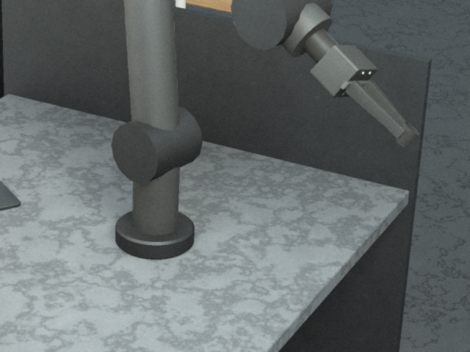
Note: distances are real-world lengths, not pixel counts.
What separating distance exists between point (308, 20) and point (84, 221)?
0.697 meters

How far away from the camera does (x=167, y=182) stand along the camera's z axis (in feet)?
8.178

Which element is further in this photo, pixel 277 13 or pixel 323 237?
pixel 323 237

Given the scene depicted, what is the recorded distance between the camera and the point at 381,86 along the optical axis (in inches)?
108.69

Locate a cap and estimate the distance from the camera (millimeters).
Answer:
(407, 135), 2132 millimeters

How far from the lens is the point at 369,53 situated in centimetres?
274.6

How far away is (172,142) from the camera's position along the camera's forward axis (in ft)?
8.037

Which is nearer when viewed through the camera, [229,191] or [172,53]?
[172,53]

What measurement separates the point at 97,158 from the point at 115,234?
1.204 feet

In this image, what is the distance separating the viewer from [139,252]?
8.255 ft

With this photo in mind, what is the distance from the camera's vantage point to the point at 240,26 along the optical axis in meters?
2.199

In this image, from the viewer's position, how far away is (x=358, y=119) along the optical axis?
110.67 inches

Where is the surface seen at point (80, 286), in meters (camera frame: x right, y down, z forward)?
(-0.262, 0.187, 2.426)

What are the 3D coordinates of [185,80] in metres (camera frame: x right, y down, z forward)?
(-0.102, -0.198, 2.954)

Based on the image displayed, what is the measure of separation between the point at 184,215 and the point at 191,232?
6.2 cm

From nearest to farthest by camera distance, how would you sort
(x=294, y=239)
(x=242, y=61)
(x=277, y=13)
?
(x=277, y=13), (x=294, y=239), (x=242, y=61)

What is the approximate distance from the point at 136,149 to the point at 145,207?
11.8 cm

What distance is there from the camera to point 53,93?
3.119 m
